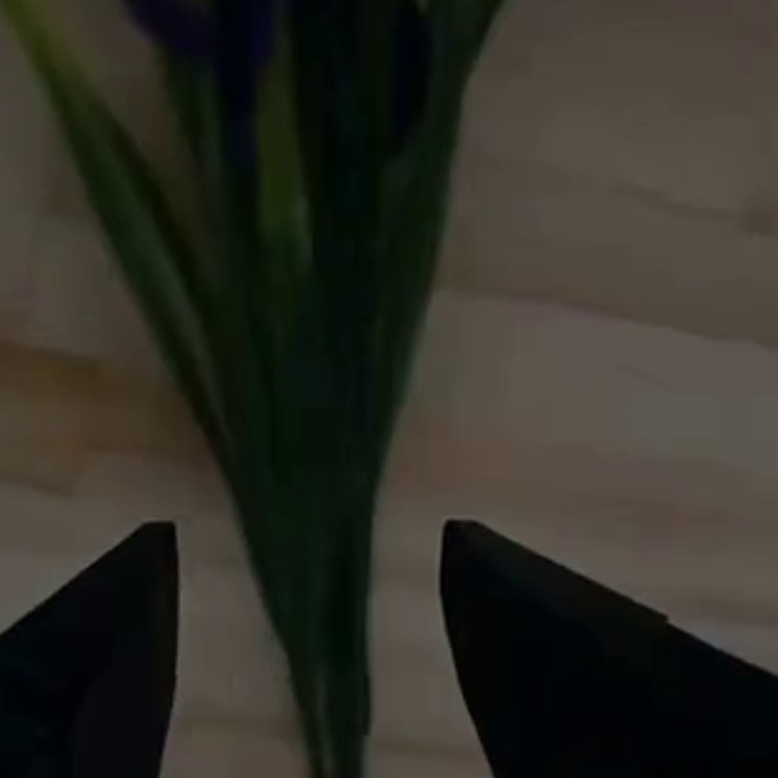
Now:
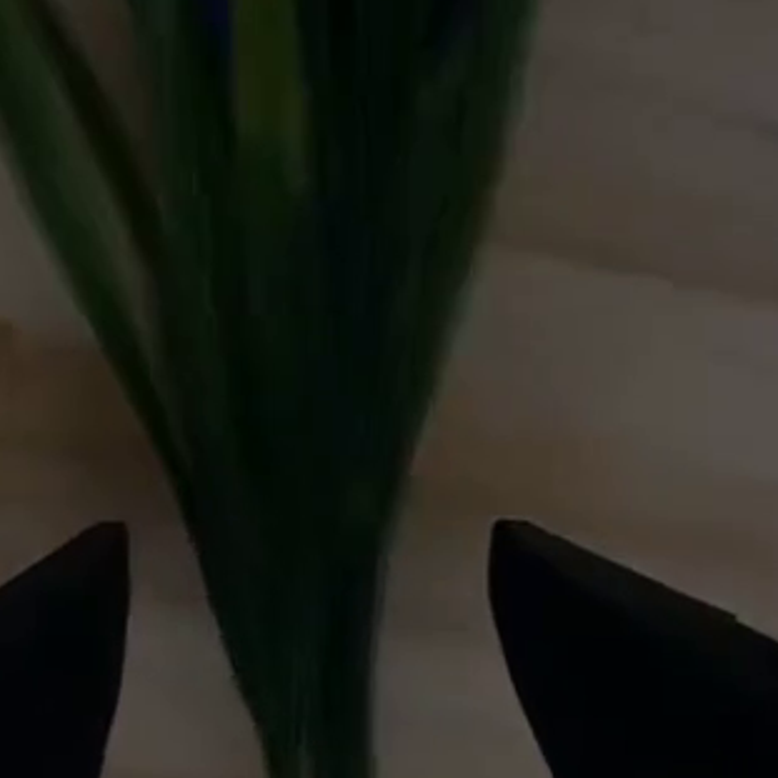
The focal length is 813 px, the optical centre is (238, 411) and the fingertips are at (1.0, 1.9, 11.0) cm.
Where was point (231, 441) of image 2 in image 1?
[260, 443]
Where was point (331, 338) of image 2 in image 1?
[330, 366]
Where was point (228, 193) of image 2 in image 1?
[255, 265]
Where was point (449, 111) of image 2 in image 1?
[403, 197]
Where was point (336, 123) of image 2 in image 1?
[327, 214]
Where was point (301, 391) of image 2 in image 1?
[310, 405]
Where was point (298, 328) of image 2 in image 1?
[307, 360]
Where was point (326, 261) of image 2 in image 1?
[324, 311]
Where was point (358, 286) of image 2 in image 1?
[347, 328]
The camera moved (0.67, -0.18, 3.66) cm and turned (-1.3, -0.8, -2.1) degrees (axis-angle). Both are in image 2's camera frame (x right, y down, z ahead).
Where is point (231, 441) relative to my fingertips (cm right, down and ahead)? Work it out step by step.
In image 1: (260, 443)
Lens distortion: small
Corrected for the turn = (260, 443) rotated by (1.3, 0.8, 2.1) degrees = (270, 426)
Disparity in x = 270 − 231 = 39 px
Pixels from centre = 270 − 238 = 32 px
Depth = (focal length × move right − pixels from centre × move ahead) / disparity = (813 × 0.67 − 32 × 3.66) / 39 = (544.71 − 117.12) / 39 = 427.59 / 39 = 11.0 cm
Right of the camera = (x − centre x) × depth / focal length = (231 − 238) × 11.0 / 813 = -0.1 cm
Down from the camera = (y − centre y) × depth / focal length = (441 − 411) × 11.0 / 813 = 0.4 cm
Offset = (right, down, depth) − fingertips = (-0.1, 0.4, 11.0) − (1.0, 1.9, 11.0) = (-1.1, -1.5, 0.0) cm
Between the fingers? maybe
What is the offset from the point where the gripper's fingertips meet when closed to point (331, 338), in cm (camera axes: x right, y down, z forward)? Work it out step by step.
In image 1: (330, 366)
Lens distortion: small, but there's too little parallax to triangulate reliably
Depth ≈ 10.0 cm
Right of the camera = (x − centre x) × depth / focal length = (331 − 238) × 10.0 / 813 = 1.1 cm
Down from the camera = (y − centre y) × depth / focal length = (338 − 411) × 10.0 / 813 = -0.9 cm
Offset = (right, down, depth) − fingertips = (1.1, -0.9, 10.0) − (1.0, 1.9, 11.0) = (0.1, -2.8, -1.0) cm
Between the fingers? no
